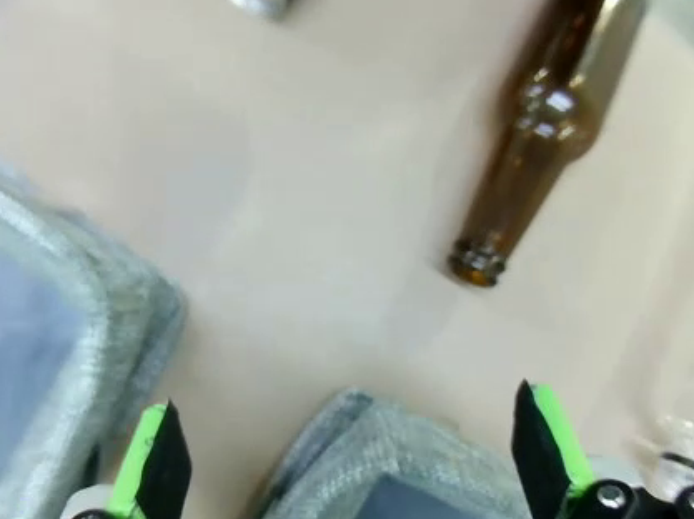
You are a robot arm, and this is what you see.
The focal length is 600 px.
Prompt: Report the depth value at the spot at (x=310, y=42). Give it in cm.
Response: 30 centimeters.

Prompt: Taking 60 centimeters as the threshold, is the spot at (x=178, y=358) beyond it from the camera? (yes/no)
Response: no

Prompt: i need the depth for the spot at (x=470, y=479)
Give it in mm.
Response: Close to 172 millimeters.

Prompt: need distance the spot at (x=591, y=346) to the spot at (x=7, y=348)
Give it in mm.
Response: 291 millimeters or so.

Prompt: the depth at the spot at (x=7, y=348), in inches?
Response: The depth is 10 inches.

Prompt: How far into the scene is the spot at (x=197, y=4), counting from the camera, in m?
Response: It's about 0.29 meters away.

